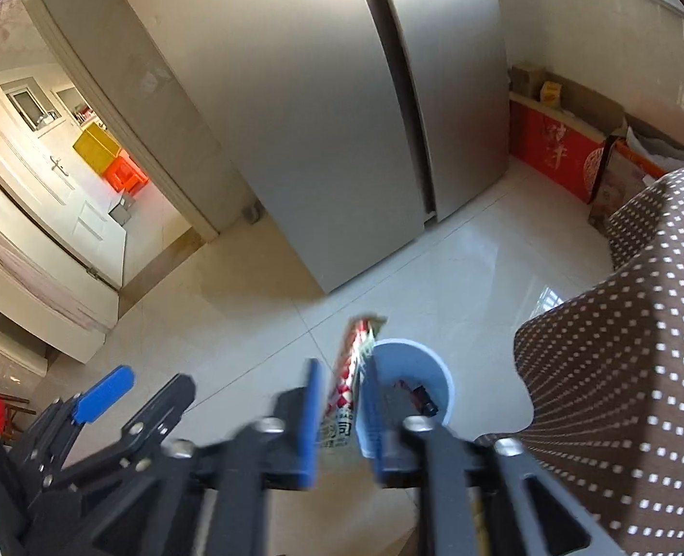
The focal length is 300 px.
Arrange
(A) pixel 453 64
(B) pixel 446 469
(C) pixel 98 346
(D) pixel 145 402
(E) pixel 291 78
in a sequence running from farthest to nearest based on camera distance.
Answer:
(C) pixel 98 346 > (D) pixel 145 402 > (A) pixel 453 64 > (E) pixel 291 78 > (B) pixel 446 469

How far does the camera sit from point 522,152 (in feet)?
3.448

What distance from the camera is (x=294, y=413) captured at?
8.4 centimetres

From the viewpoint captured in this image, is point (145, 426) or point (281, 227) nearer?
point (145, 426)

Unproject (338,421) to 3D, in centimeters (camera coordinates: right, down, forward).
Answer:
(-0.1, 5.1, 9.7)

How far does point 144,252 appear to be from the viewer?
1714 mm

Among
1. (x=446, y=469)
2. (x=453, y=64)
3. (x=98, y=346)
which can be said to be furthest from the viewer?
(x=98, y=346)

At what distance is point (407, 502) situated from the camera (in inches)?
23.38

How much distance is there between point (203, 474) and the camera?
5.8 cm

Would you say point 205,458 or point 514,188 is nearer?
point 205,458

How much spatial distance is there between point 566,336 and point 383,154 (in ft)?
2.156

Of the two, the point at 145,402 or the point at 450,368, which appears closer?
the point at 450,368

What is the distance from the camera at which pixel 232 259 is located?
130.1 cm

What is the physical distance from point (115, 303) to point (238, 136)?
1.662 metres

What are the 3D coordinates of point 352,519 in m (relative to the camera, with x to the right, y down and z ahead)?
(0.030, 0.645, 0.601)

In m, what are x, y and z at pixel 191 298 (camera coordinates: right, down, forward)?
(-0.705, 0.089, 1.261)

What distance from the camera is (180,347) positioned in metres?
1.117

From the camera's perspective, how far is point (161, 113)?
35.83 inches

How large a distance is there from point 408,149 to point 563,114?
0.702m

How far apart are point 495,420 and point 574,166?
97.7cm

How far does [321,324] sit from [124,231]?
7.392ft

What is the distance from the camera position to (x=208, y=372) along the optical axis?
100.3 centimetres

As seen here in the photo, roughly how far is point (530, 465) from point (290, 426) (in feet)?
0.224
